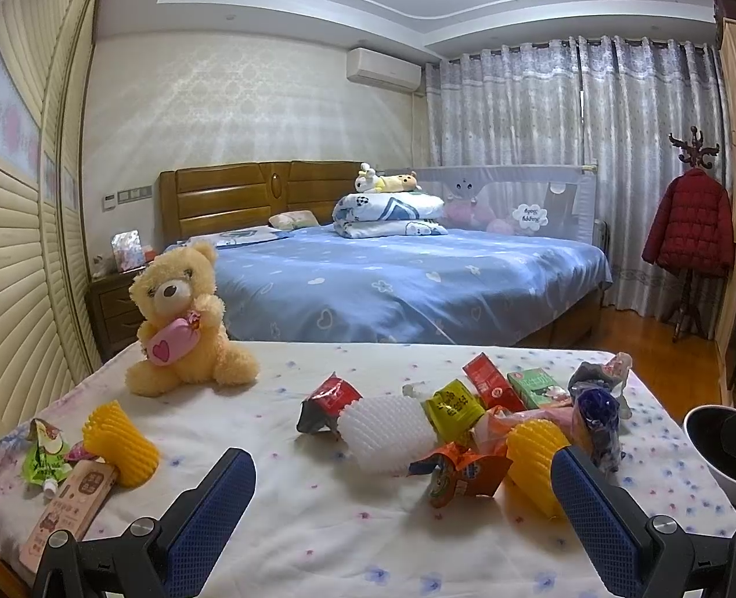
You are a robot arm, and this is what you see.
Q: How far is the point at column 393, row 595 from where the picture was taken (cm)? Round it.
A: The camera is 16cm from the point at column 393, row 595.
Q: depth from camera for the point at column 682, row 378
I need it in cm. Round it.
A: The camera is 129cm from the point at column 682, row 378.
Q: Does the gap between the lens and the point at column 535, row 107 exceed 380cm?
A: No.
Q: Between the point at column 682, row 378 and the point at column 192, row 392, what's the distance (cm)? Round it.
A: Approximately 196cm.
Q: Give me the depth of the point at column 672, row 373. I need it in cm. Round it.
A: Roughly 134cm from the viewpoint.
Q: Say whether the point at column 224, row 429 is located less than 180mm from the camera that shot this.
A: No.
